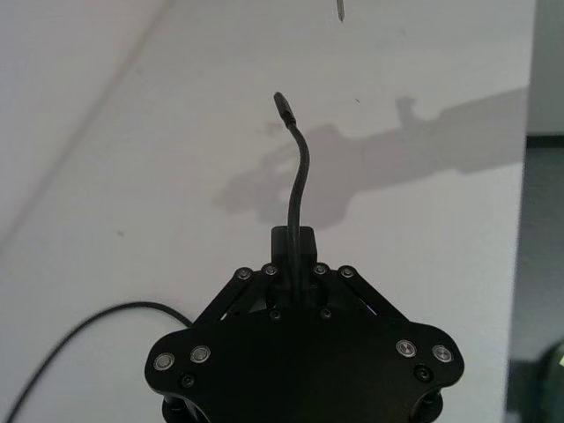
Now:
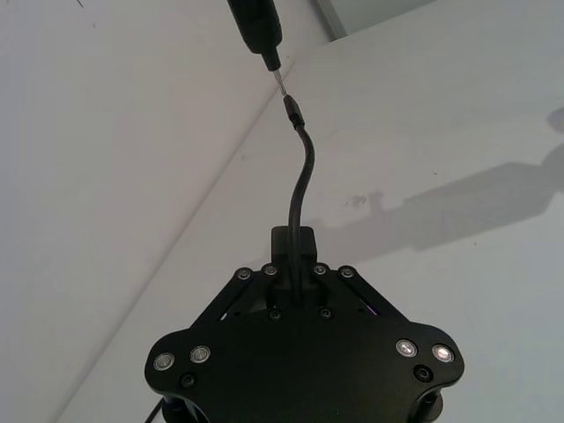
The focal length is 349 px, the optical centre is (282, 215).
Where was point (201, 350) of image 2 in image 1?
on the gripper
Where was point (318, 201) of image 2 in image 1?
[227, 124]
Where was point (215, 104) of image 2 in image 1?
out of view
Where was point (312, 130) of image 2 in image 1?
[222, 40]
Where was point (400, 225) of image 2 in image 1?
[317, 155]
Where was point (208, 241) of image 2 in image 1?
[95, 170]
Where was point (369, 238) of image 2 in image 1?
[283, 169]
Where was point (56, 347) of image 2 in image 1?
out of view
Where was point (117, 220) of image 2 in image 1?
out of view
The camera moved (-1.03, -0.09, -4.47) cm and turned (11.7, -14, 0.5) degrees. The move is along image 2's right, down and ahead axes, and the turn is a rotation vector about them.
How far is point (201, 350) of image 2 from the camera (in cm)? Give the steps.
In image 1: it moves with the camera, so can't triangulate
Depth ≈ 10.2 cm
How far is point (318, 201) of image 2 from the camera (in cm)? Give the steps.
In image 1: (227, 124)
Lens distortion: small
Without the rotation = (227, 124) rotated by (-11.7, 14, -0.5) degrees = (313, 198)
Shift in x = 313 − 318 = -5 px, too small to triangulate
Depth ≈ 43.0 cm
